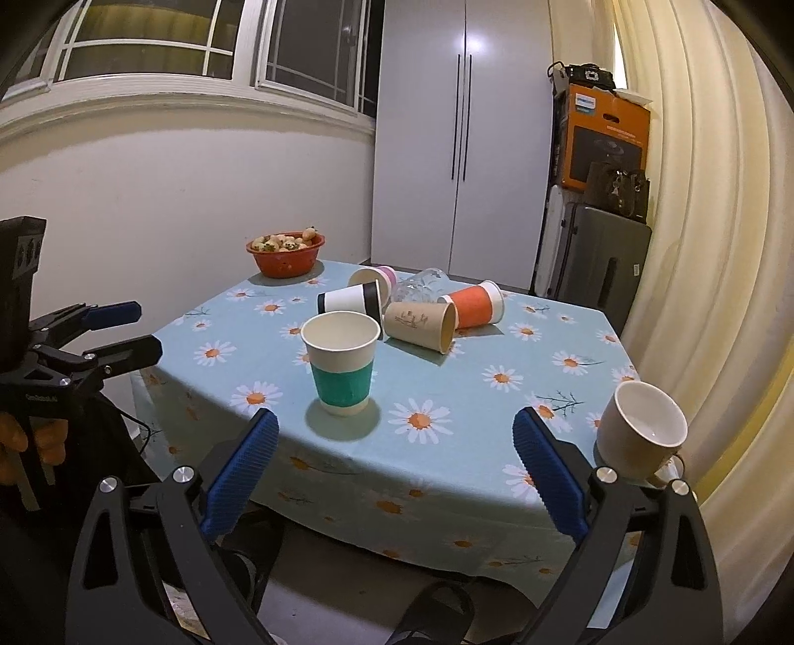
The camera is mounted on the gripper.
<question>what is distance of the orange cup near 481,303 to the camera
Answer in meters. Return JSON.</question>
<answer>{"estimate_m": 0.450}</answer>
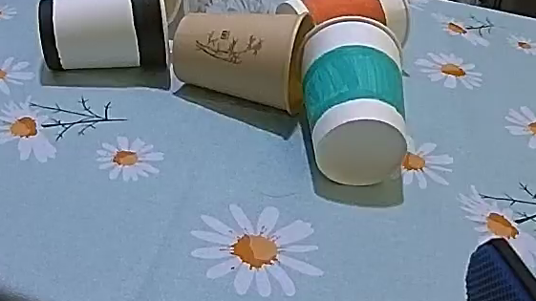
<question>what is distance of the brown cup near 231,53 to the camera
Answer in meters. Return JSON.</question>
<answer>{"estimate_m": 0.385}</answer>
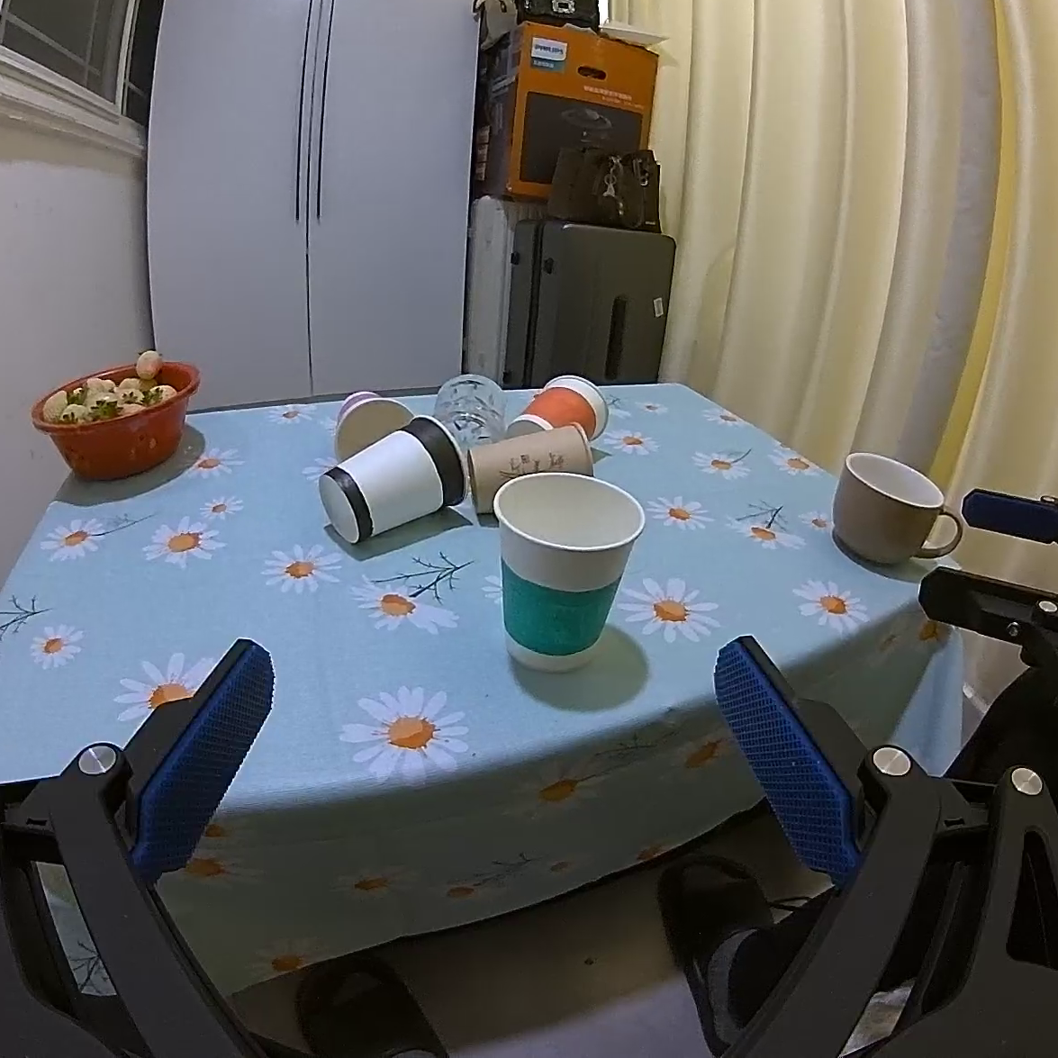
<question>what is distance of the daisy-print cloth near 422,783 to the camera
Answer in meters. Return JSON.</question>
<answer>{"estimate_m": 0.227}</answer>
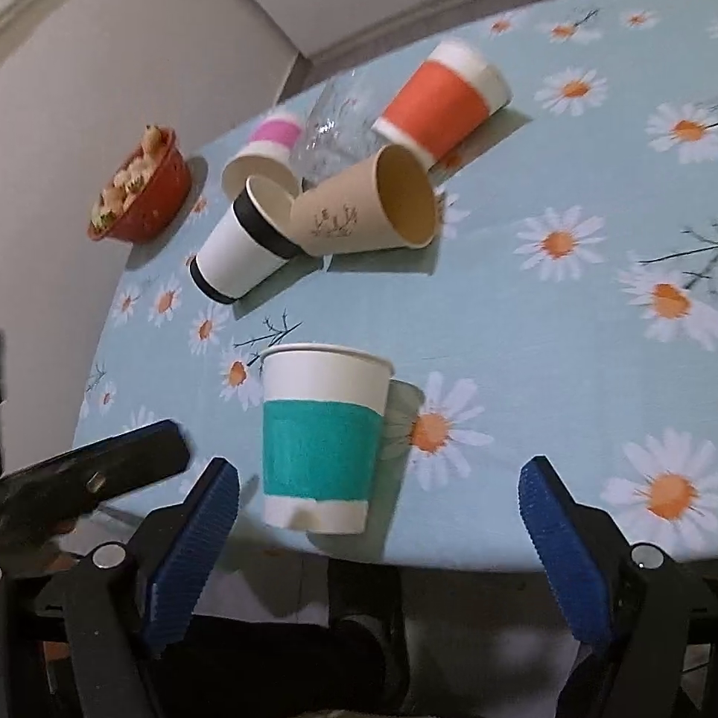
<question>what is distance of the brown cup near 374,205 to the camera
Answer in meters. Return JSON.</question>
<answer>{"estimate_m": 0.260}</answer>
